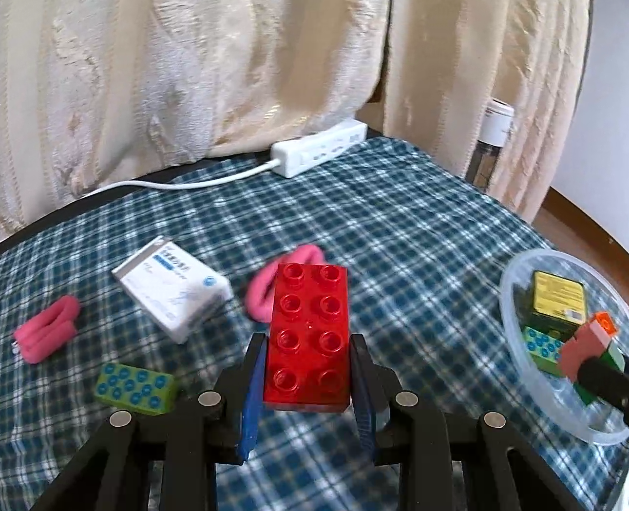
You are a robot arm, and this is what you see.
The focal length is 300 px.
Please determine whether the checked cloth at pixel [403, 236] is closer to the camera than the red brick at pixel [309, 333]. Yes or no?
No.
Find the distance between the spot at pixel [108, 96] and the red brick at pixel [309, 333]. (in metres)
roughly 0.379 metres
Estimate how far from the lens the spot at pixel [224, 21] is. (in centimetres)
Approximately 26.8 centimetres.
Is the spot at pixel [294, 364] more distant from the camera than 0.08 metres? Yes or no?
Yes.
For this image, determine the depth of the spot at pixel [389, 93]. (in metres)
0.503 metres.
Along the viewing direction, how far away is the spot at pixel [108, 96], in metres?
Roughly 0.271 metres.
